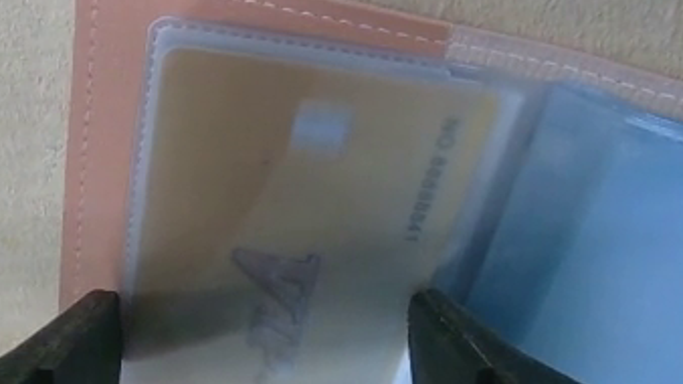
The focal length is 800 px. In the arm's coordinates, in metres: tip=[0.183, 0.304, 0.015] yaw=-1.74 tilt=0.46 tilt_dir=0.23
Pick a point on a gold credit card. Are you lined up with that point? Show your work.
Gold credit card: at (302, 199)
Going straight down, the gripper lands at: (270, 296)
Error right in the picture ≈ 0.006 m
Error up in the picture ≈ 0.021 m
Picture right, in the arm's axes = (cos(yaw), sin(yaw)) = (cos(-1.74), sin(-1.74)) = (-0.168, -0.986)
Picture up, in the arm's axes = (-sin(yaw), cos(yaw)) = (0.986, -0.168)
Move = error right · picture right + error up · picture up = 0.006 · (-0.168, -0.986) + 0.021 · (0.986, -0.168) = (0.020, -0.009) m
Goal = tip + move = (0.183, 0.304) + (0.020, -0.009) = (0.203, 0.295) m
Length of the move = √(0.020² + (-0.009)²) = 0.022 m
Lined up (within 0.02 m)? 0.022 ≥ 0.02, so no
